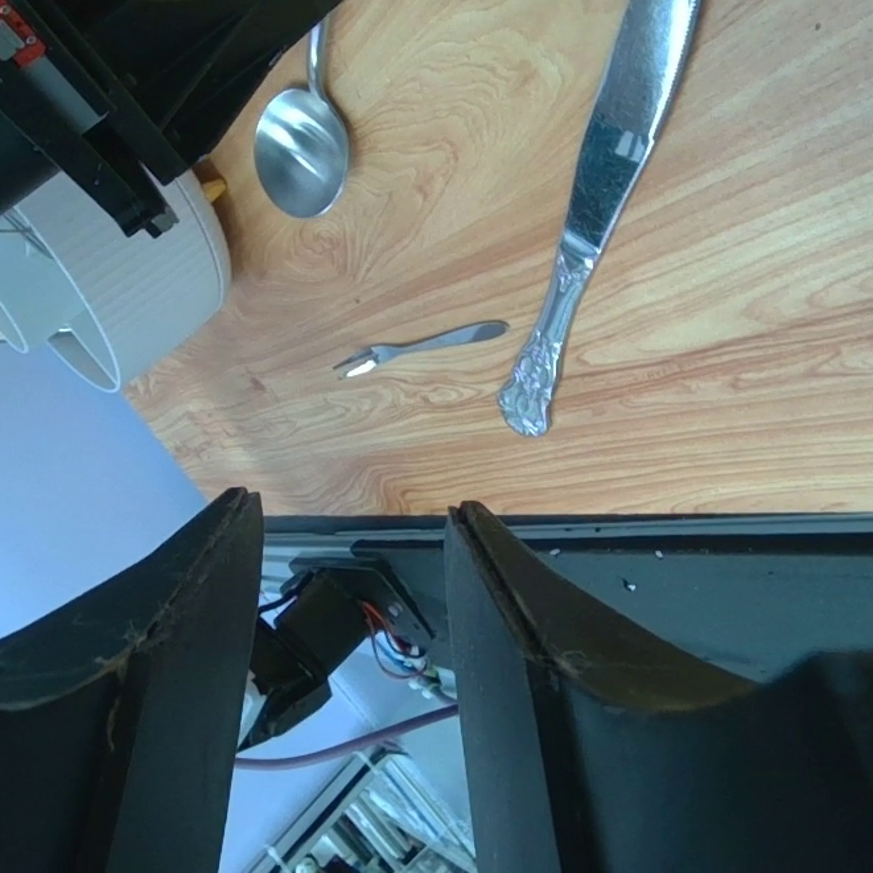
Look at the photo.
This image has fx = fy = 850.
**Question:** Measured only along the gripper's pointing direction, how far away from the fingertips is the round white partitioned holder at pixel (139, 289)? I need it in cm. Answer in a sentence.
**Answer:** Depth-wise, along the approach, the round white partitioned holder at pixel (139, 289) lies in front of the fingers by 21.6 centimeters.

